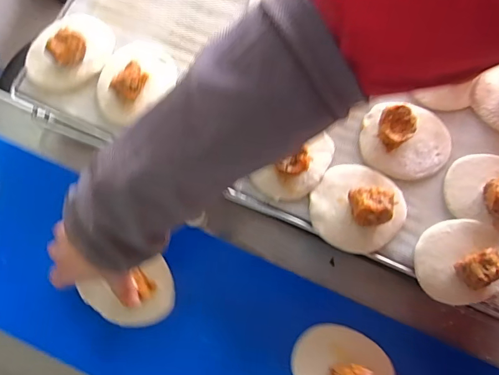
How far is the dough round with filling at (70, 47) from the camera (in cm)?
48.0
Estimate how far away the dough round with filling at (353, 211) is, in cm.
43.5
